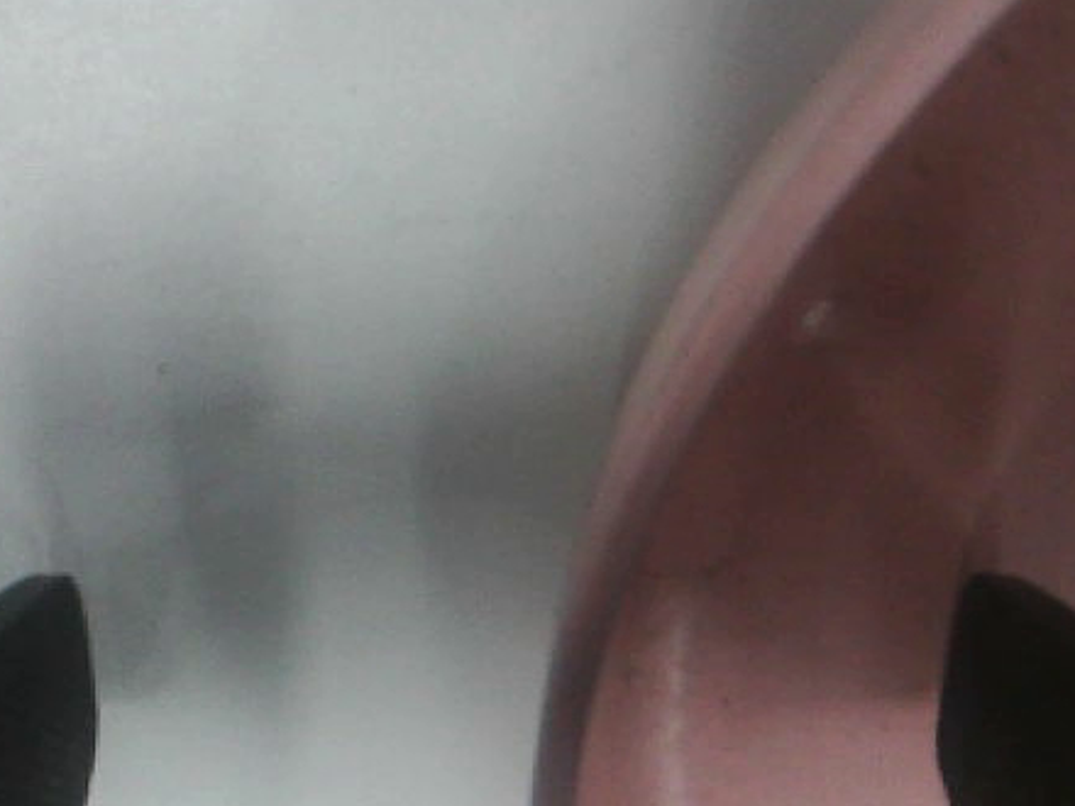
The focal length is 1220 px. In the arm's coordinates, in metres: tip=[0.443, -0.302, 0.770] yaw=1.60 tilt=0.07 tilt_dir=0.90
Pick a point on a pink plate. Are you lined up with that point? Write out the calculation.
Pink plate: at (905, 494)
Going straight down, the gripper lands at: (511, 634)
Offset right in the image ≈ 0.038 m
Offset up in the image ≈ 0.018 m
Image right, in the arm's axes = (cos(yaw), sin(yaw)) = (cos(1.60), sin(1.60)) = (-0.029, 1.000)
Image up, in the arm's axes = (-sin(yaw), cos(yaw)) = (-1.000, -0.029)
Move = offset right × image right + offset up × image up = 0.038 × (-0.029, 1.000) + 0.018 × (-1.000, -0.029) = (-0.019, 0.037) m
Goal = tip + move = (0.443, -0.302) + (-0.019, 0.037) = (0.424, -0.265) m
Distance to move = √((-0.019)² + 0.037²) = 0.042 m
Lined up (within 0.02 m)? 0.042 ≥ 0.02, so no
